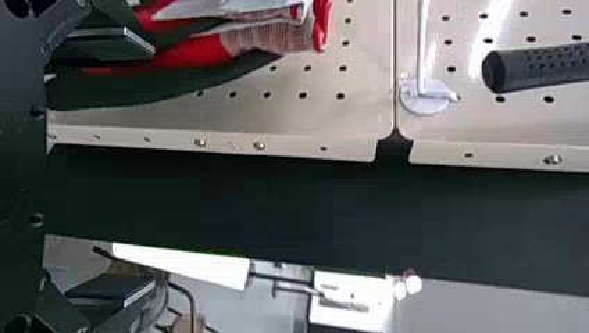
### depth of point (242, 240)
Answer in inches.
9.4 inches.

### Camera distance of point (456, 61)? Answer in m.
0.233 metres.

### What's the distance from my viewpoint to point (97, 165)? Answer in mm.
295 millimetres.

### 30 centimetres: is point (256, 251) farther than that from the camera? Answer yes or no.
No.

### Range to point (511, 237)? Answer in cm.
20.6 centimetres.

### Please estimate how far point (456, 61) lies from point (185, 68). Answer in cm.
19.8 centimetres.

